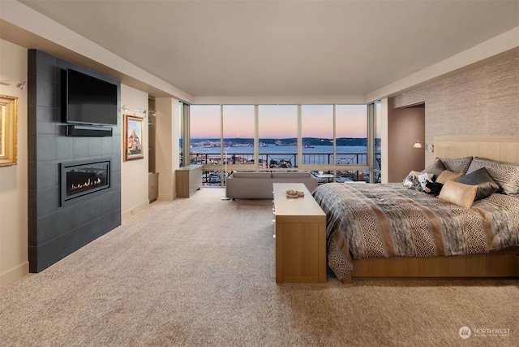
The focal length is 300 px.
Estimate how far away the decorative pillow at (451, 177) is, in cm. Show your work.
Endpoints: (436, 181), (463, 174)
Actual span ≈ 39.8 cm
Apparent span = √((463 − 436)² + (181 − 174)²) = 28 px
Depth = focal length × actual span ÷ apparent span = 300 × 39.8 ÷ 28 = 426.4 cm
